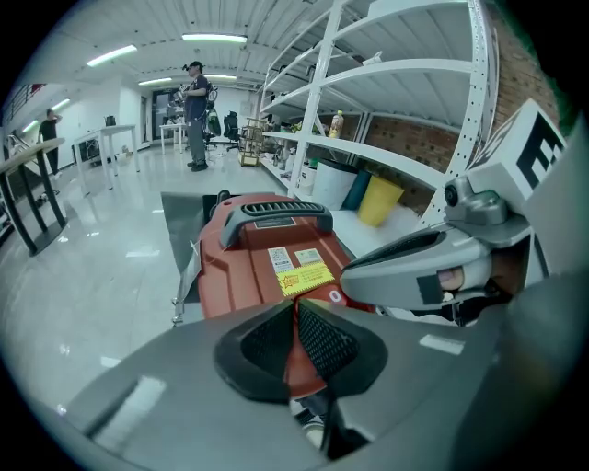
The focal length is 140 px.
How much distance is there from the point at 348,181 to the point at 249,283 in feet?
2.639

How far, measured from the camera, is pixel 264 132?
6.300 ft

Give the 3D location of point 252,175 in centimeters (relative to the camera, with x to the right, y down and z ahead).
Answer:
(-58.2, -82.8, 187.4)

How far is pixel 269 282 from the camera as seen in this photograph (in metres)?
0.124

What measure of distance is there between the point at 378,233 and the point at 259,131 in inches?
95.92

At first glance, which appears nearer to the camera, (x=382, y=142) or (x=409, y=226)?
(x=409, y=226)

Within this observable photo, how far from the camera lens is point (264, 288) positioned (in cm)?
12.0

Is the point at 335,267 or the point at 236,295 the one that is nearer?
the point at 236,295

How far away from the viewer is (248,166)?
2305 millimetres

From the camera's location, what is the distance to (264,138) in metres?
2.338

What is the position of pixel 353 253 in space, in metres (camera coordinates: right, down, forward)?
(0.296, 0.103, 0.637)

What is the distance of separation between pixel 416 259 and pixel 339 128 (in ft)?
3.325

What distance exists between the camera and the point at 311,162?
65.52 inches

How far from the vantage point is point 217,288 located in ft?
0.386

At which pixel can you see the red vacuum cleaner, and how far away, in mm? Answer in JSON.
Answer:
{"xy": [248, 271], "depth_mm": 127}

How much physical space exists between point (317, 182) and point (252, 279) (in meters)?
0.806

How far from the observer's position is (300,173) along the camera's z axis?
1047mm
